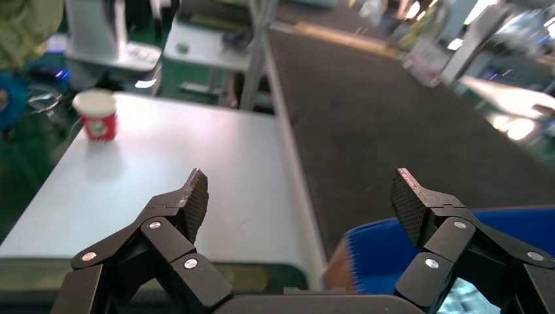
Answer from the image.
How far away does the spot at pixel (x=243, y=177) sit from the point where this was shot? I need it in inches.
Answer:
27.9 in
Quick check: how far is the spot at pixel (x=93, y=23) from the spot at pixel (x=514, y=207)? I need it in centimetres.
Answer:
221.2 cm
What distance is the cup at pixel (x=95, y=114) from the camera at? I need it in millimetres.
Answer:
624 mm
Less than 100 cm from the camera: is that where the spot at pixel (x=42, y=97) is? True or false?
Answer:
False
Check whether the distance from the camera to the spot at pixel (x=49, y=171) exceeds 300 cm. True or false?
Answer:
False
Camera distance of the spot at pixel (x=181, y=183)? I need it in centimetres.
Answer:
65.2 cm
